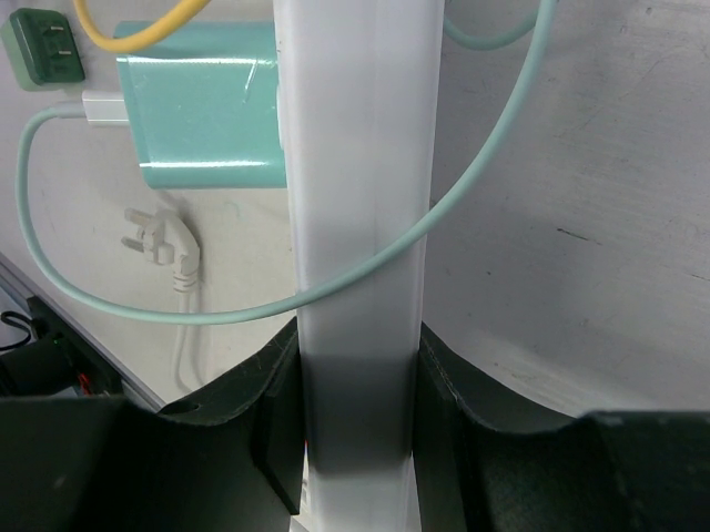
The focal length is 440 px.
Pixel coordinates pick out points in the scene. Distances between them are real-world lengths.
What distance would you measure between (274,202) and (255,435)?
0.156 metres

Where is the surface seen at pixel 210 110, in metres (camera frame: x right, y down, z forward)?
(-0.036, -0.038, 0.101)

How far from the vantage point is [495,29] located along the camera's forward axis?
127 mm

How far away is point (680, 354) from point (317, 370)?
0.348ft

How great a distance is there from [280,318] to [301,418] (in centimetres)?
12.9

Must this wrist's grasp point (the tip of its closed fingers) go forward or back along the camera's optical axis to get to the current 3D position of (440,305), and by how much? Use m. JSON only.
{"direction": "forward", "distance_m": 0.023}

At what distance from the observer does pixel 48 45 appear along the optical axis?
26.2 centimetres

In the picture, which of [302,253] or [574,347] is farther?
[574,347]

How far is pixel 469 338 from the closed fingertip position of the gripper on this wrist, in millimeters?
48

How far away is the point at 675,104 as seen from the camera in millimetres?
108

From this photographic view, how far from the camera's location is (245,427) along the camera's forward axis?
6.5cm

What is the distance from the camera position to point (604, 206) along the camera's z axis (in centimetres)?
12.6

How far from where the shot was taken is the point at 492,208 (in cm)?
14.6

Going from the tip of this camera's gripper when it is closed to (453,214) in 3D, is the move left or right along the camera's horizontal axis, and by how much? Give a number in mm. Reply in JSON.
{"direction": "right", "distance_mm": 33}

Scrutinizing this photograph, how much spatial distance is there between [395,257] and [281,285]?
14.6cm

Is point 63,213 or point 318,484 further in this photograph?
point 63,213

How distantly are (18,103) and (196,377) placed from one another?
278mm

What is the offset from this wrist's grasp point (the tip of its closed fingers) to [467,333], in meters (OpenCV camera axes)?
(0.042, 0.005, 0.020)

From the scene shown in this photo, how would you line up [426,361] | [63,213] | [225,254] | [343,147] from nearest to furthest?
[343,147], [426,361], [225,254], [63,213]

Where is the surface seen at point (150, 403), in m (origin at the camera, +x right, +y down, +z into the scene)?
(-0.202, 0.124, 0.409)

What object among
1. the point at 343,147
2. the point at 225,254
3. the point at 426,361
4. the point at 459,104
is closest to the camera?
the point at 343,147

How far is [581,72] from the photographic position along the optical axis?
0.117 m

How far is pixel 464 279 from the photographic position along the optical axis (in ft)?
0.532

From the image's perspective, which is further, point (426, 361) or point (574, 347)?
point (574, 347)

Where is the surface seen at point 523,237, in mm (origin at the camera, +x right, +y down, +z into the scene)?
(52, -12, 143)

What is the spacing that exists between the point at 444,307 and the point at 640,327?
6.7 cm

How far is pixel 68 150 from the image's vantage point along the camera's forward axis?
335 mm
